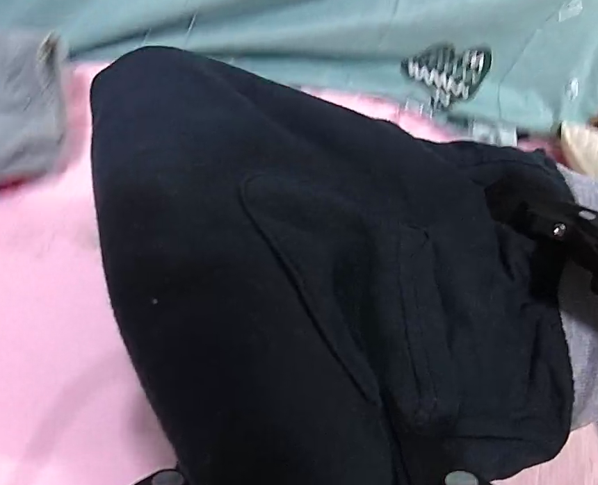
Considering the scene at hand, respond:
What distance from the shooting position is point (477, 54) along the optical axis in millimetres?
520

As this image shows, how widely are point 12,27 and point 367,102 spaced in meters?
0.40

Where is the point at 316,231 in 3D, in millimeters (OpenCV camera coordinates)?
(5, -3, 128)

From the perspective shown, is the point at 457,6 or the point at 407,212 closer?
the point at 407,212

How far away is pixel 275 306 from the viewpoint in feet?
0.36

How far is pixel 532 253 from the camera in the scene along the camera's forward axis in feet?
0.54

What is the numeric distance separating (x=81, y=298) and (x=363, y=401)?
225 mm

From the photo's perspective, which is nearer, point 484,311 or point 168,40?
point 484,311

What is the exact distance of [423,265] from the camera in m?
0.14

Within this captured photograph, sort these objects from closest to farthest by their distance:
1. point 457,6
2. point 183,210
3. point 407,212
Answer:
point 183,210 → point 407,212 → point 457,6

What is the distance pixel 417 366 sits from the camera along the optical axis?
12.3 centimetres

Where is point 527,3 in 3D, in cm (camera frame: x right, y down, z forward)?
(29.2, -32.7, 44.1)

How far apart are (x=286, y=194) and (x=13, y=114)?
25.7 centimetres

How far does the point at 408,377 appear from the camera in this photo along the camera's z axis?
0.401ft

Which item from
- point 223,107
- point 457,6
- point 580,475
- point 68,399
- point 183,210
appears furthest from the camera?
point 457,6

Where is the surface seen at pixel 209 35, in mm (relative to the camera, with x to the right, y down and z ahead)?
(-91, -213, 395)

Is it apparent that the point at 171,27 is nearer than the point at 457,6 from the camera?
Yes

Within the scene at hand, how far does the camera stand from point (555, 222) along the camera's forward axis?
14.8 centimetres

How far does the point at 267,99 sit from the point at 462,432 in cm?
13.7

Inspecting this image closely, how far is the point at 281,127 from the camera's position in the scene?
0.14 metres

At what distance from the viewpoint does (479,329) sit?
0.472 ft

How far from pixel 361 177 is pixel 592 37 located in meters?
0.64
